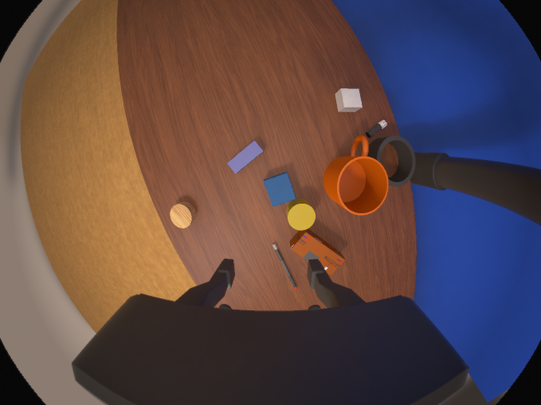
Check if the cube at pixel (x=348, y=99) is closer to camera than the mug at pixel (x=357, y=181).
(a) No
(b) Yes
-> (b) Yes
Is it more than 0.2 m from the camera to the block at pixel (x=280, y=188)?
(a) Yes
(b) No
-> (a) Yes
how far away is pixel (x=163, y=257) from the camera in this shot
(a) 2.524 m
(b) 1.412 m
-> (b) 1.412 m
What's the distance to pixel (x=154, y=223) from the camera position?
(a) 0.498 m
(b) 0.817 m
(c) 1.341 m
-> (c) 1.341 m
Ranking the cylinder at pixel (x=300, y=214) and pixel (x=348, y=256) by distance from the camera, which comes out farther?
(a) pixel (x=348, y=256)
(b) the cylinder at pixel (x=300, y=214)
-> (a) pixel (x=348, y=256)
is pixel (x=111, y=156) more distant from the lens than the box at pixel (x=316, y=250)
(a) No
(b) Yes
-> (b) Yes
